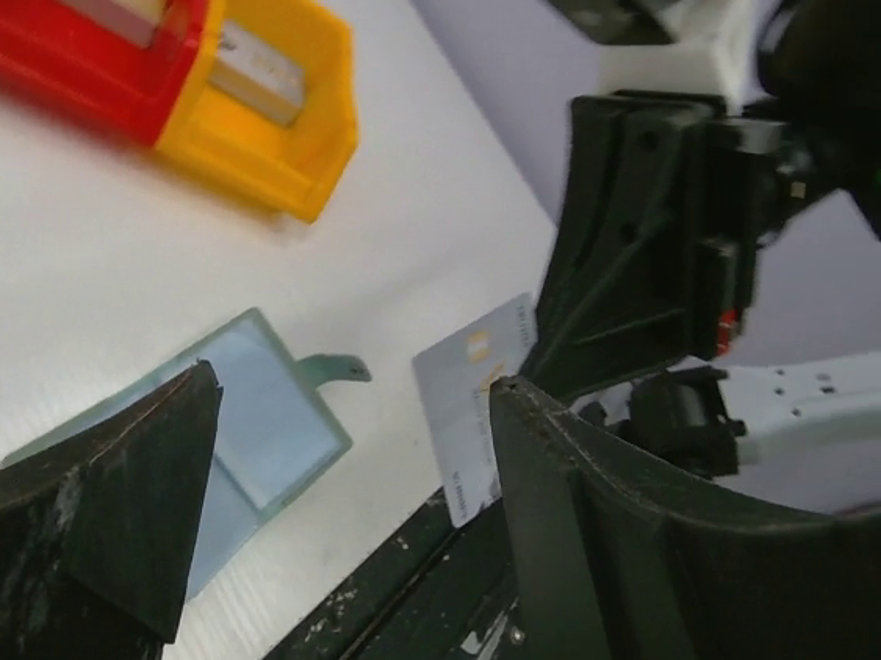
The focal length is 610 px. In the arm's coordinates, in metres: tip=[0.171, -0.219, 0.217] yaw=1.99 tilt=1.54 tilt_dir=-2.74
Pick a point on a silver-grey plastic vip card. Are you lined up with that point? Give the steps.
Silver-grey plastic vip card: pixel (459, 369)
Where the gripper would land if lowered straight down: (88, 569)
Offset right in the image: about 0.058 m
Offset up in the image: about 0.040 m
Image right, in the arm's axes = (cos(yaw), sin(yaw)) = (cos(1.99), sin(1.99)) = (-0.407, 0.913)
Image up, in the arm's axes = (-sin(yaw), cos(yaw)) = (-0.913, -0.407)
Move = offset right * image right + offset up * image up = 0.058 * (-0.407, 0.913) + 0.040 * (-0.913, -0.407) = (-0.060, 0.037) m
New position = tip + move = (0.171, -0.219) + (-0.060, 0.037) = (0.111, -0.182) m
Distance to move = sqrt((-0.060)^2 + 0.037^2) = 0.070 m
Lined up (within 0.02 m)? 0.070 >= 0.02, so no
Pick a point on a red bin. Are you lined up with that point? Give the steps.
Red bin: pixel (33, 44)
Where the gripper would land if lowered straight down: (88, 569)
Offset right in the image: about -0.117 m
Offset up in the image: about 0.238 m
Image right, in the arm's axes = (cos(yaw), sin(yaw)) = (cos(1.99), sin(1.99)) = (-0.407, 0.913)
Image up, in the arm's axes = (-sin(yaw), cos(yaw)) = (-0.913, -0.407)
Move = offset right * image right + offset up * image up = -0.117 * (-0.407, 0.913) + 0.238 * (-0.913, -0.407) = (-0.170, -0.204) m
New position = tip + move = (0.171, -0.219) + (-0.170, -0.204) = (0.001, -0.423) m
Distance to move = sqrt((-0.170)^2 + (-0.204)^2) = 0.266 m
Lined up (within 0.02 m)? 0.266 >= 0.02, so no
